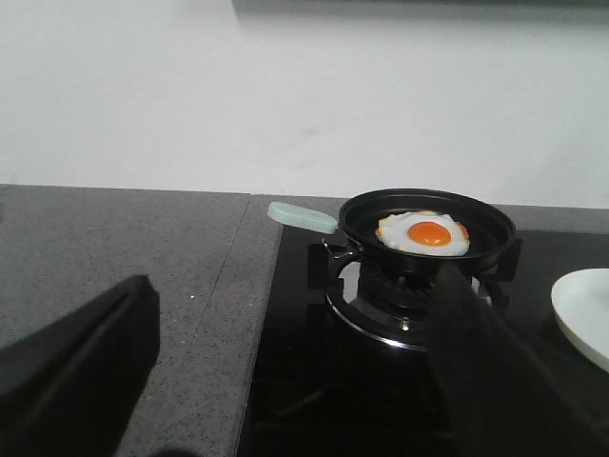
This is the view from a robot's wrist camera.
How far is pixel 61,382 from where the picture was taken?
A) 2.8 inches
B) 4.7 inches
A) 2.8 inches

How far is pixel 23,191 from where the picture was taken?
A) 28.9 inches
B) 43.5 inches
A) 28.9 inches

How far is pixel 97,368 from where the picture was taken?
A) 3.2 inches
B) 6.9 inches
A) 3.2 inches

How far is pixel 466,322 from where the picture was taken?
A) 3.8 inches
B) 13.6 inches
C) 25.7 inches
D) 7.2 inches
A) 3.8 inches

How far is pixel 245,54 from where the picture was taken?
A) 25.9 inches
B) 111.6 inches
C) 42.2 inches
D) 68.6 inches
A) 25.9 inches

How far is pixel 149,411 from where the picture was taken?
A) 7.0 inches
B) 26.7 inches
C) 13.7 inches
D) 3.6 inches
C) 13.7 inches

